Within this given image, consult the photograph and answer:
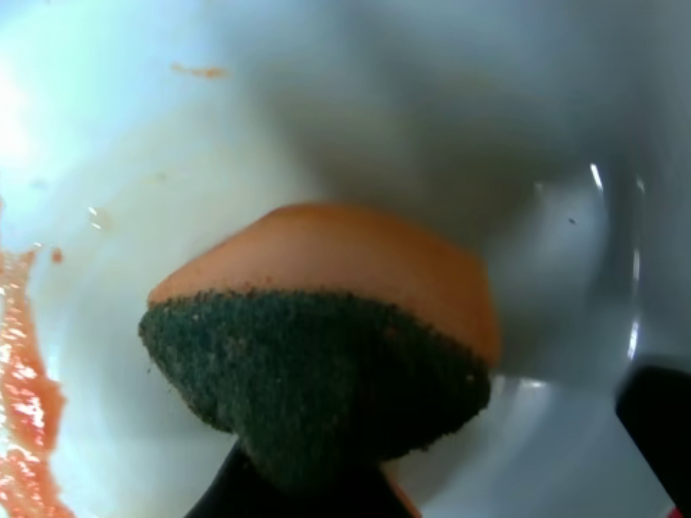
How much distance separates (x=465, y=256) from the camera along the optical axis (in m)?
0.095

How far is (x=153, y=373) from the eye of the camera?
8.7 cm

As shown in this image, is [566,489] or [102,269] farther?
[566,489]

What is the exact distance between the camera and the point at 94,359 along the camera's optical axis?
0.083m

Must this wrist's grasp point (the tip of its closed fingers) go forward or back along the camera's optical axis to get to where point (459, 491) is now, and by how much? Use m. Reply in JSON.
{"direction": "forward", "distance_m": 0.020}

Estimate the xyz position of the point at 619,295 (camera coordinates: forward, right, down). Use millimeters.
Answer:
(100, 56, 8)

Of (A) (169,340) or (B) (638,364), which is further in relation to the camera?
(B) (638,364)

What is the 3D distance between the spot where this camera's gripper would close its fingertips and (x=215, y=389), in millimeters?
30

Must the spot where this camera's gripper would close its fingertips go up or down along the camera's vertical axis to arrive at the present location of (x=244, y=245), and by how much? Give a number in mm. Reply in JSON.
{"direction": "up", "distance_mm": 36}

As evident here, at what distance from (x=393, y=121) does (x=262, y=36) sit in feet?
0.084

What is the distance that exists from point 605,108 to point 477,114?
22 mm

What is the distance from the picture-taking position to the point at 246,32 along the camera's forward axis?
72 mm

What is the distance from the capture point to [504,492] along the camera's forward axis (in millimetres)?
115

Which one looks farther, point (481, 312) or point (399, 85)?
point (481, 312)

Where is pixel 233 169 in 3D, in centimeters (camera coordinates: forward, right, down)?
(7.8, -1.9, -1.5)

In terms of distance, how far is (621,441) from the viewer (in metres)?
0.109

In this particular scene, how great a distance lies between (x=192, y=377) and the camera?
0.072 meters

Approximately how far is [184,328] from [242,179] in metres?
0.027

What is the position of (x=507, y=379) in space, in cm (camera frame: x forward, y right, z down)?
(10.9, 3.6, 2.7)

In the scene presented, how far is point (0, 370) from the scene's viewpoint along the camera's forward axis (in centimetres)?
7.8

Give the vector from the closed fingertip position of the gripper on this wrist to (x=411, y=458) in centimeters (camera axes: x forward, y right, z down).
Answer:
(1.3, 2.4, 1.2)

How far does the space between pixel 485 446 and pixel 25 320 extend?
10.1 centimetres

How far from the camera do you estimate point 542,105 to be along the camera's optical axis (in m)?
0.083

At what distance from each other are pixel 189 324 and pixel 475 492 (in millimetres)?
84
